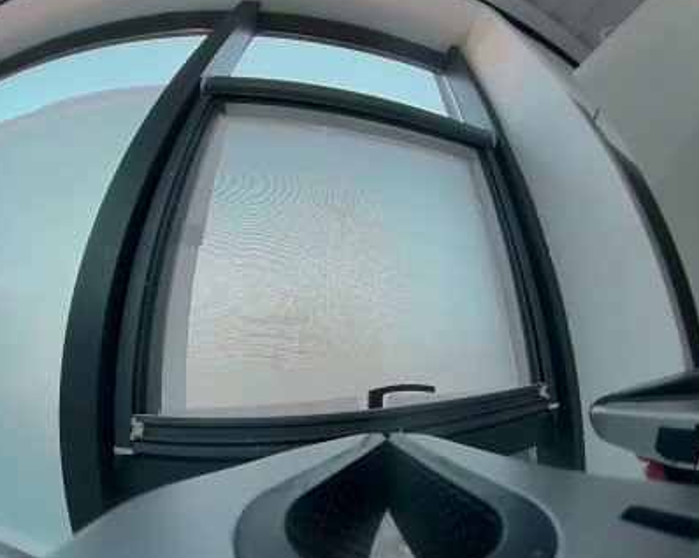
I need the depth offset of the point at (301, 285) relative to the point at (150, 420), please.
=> Approx. 20.8 cm
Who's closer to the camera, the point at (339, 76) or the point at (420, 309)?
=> The point at (420, 309)
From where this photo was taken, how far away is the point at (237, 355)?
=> Approx. 45.2 cm
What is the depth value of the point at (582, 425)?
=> Approx. 40.7 cm
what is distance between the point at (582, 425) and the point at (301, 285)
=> Approx. 70.3 cm
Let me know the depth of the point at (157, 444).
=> Approx. 30.6 cm
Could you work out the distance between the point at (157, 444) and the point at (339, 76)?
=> Approx. 116.4 cm
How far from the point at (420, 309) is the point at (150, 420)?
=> Approx. 53.7 cm
